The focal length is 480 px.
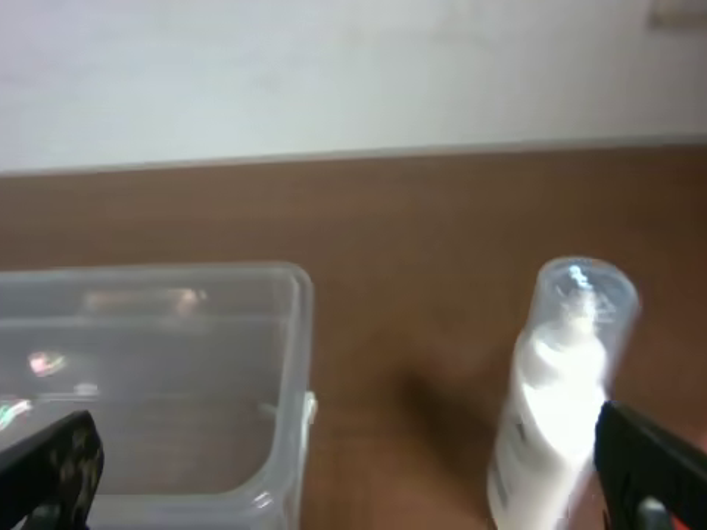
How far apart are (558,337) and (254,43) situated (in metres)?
0.495

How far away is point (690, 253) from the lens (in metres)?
0.417

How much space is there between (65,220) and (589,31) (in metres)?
0.619

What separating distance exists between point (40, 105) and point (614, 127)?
2.336 ft

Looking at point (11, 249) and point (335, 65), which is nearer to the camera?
point (11, 249)

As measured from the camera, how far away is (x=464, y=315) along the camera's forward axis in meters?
0.364

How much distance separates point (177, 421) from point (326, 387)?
95 mm

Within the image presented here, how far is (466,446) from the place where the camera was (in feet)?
0.901

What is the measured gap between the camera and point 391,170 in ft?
1.888

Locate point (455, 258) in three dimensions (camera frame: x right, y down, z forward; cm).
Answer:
(8.9, -0.6, 42.3)

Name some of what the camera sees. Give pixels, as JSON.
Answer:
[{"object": "clear cap", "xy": [597, 293]}]

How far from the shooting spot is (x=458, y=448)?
0.274 metres

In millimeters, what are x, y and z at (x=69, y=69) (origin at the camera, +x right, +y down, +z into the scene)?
(-336, -231, 544)

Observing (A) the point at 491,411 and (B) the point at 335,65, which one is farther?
(B) the point at 335,65

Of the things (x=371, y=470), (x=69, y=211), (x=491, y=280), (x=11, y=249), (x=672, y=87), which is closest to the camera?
(x=371, y=470)

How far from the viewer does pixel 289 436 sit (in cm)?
18.2

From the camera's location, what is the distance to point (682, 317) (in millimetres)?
356

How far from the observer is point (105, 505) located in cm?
17.4
